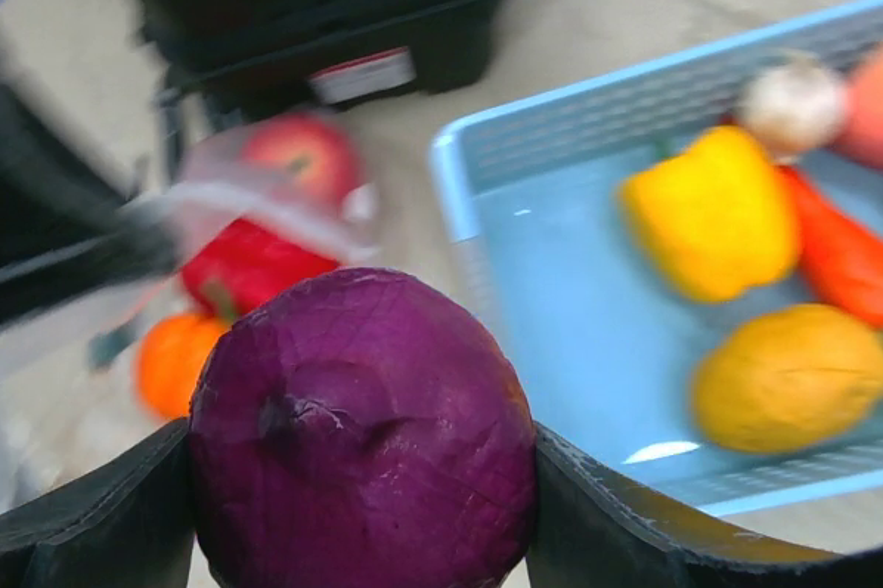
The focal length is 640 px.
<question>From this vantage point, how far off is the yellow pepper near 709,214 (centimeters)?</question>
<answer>31.0 centimeters</answer>
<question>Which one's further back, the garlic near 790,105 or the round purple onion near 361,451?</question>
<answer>the garlic</answer>
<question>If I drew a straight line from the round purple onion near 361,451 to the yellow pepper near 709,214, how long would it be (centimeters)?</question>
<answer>27.5 centimeters</answer>
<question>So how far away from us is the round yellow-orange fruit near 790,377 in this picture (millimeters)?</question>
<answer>289 millimeters</answer>
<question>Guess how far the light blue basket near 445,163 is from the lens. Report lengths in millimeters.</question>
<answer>328 millimeters</answer>
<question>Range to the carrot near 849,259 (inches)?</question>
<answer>12.3 inches</answer>
